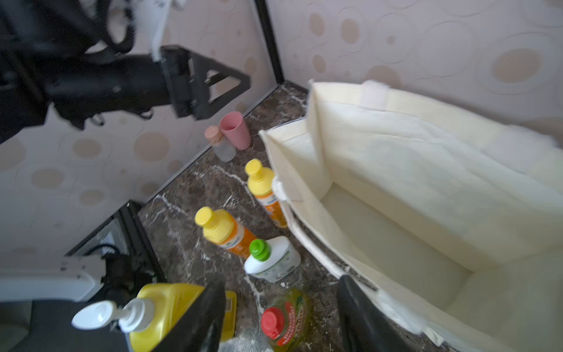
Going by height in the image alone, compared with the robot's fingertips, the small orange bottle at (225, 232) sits higher.
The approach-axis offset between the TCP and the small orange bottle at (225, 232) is 0.186 m.
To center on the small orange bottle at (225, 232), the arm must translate left.
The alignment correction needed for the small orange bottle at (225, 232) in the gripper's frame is 0.092 m to the left and 0.135 m down.
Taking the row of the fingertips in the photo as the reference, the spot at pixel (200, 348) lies below it.
